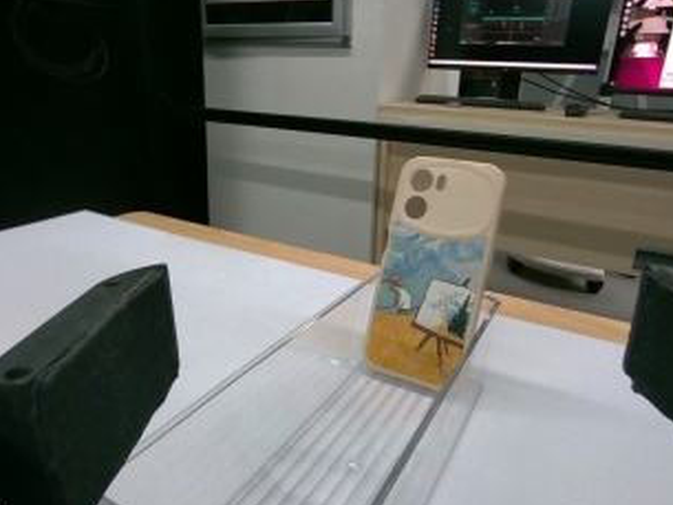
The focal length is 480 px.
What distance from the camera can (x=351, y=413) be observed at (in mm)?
324

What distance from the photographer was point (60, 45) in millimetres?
1483

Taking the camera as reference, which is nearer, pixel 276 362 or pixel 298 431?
pixel 276 362

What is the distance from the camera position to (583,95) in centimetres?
202.2

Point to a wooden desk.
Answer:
(663,175)

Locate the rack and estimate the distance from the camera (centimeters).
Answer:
(332, 450), 29.1 centimeters

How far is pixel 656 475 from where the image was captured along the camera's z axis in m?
0.276

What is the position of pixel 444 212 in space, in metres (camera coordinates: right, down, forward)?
(0.080, -0.029, 0.350)

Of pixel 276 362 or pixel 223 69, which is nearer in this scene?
pixel 276 362

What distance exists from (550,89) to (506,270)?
0.800 m

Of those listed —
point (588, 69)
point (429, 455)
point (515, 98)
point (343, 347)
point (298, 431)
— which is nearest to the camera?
point (429, 455)

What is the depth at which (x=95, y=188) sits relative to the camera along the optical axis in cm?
166.0

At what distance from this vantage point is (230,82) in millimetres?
1789

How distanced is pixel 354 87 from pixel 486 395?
1.361m

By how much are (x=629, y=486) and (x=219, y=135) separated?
1853 mm

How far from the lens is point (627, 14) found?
4.826 feet

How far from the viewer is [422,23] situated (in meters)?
1.727

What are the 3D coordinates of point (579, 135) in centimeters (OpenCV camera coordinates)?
(66.1, -31.8, 127.1)

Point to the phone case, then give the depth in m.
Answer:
(433, 274), 0.349 m

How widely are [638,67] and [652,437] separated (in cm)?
157.8
